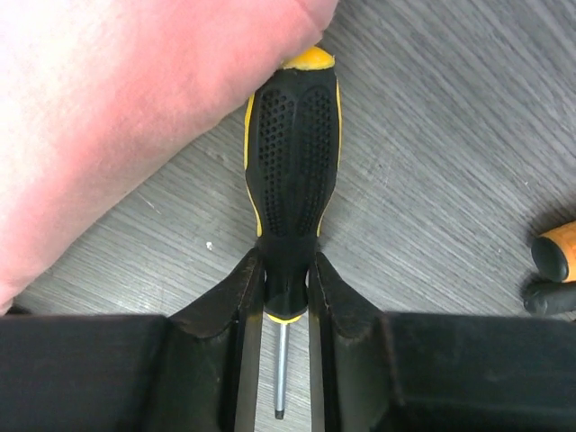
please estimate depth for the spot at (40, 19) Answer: 6.7 centimeters
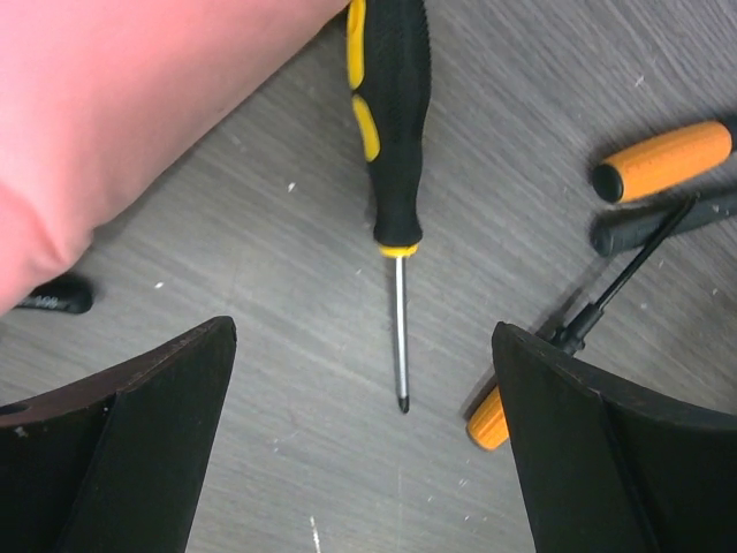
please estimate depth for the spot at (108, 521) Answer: 7.8 centimeters
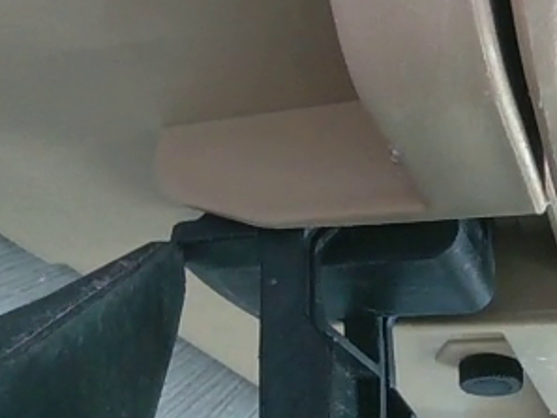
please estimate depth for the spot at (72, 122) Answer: 15.9 centimeters
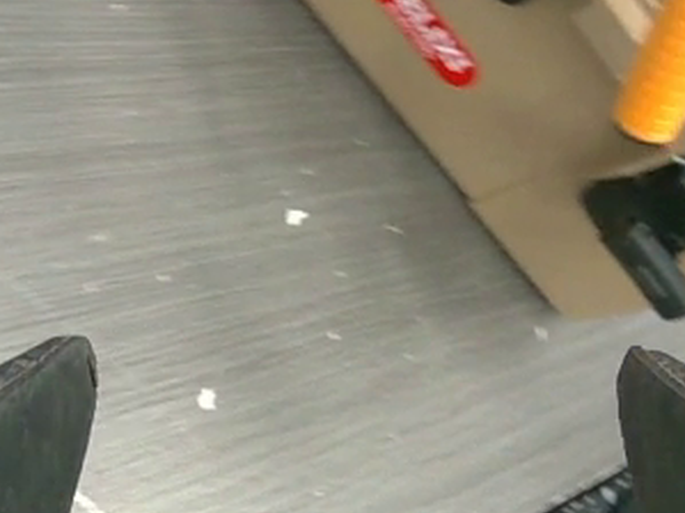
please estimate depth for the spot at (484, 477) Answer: 48.9 centimeters
